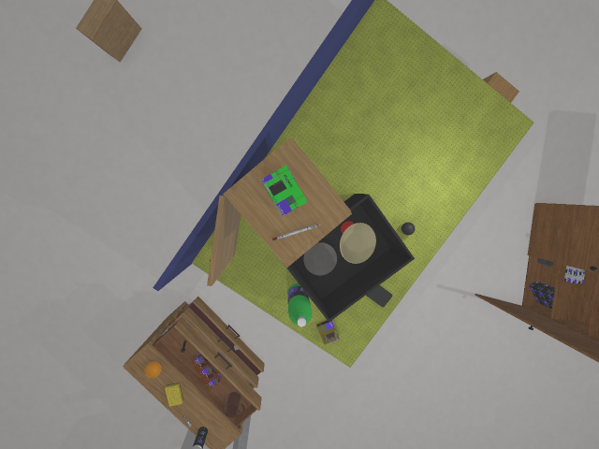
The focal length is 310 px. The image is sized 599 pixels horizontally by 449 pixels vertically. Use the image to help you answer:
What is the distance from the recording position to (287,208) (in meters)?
0.736

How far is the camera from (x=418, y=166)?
4.430 ft

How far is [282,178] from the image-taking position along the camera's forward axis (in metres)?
0.728

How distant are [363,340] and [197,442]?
103.4 cm

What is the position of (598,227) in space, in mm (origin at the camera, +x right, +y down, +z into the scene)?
(1794, 20, 1877)

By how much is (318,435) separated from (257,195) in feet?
7.819

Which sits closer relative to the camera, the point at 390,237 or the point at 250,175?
the point at 250,175

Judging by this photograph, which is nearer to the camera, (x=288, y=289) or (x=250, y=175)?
(x=250, y=175)

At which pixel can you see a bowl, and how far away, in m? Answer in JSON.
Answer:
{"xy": [357, 243], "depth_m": 1.318}

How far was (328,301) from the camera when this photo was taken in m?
1.322

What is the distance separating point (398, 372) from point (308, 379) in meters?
0.707

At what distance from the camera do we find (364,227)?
1.296 metres

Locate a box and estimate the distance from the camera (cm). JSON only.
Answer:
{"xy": [328, 331], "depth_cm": 137.9}

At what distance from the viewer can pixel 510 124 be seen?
4.438ft

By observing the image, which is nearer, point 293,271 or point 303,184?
point 303,184

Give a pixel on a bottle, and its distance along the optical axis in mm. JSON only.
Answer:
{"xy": [299, 305], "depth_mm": 1134}

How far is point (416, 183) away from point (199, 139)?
1.517 m

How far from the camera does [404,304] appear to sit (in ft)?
7.857

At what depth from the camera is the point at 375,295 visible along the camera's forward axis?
139.4 cm

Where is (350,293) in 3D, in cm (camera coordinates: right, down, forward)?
(20.4, 27.5, 124.9)
